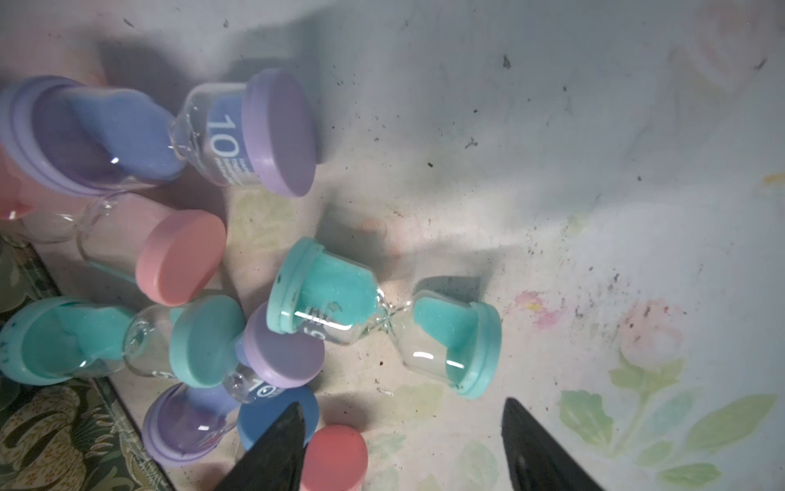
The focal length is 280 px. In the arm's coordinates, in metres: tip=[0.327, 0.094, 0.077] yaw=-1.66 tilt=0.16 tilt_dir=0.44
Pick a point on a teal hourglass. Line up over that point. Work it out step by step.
Teal hourglass: at (382, 318)
Going straight down, the gripper lands at: (405, 305)
Error right in the picture ≈ -0.013 m
Error up in the picture ≈ -0.009 m
Picture right, in the arm's axes = (cos(yaw), sin(yaw)) = (cos(-1.66), sin(-1.66)) = (-0.089, -0.996)
Picture up, in the arm's axes = (-sin(yaw), cos(yaw)) = (0.996, -0.089)
Move = error right × picture right + error up × picture up = -0.013 × (-0.089, -0.996) + (-0.009) × (0.996, -0.089) = (-0.008, 0.014) m
Goal = tip + move = (0.327, 0.094) + (-0.008, 0.014) = (0.319, 0.108) m
Length of the move = √((-0.008)² + 0.014²) = 0.016 m
Lined up before moving (within 0.02 m)? 0.016 < 0.02, so yes
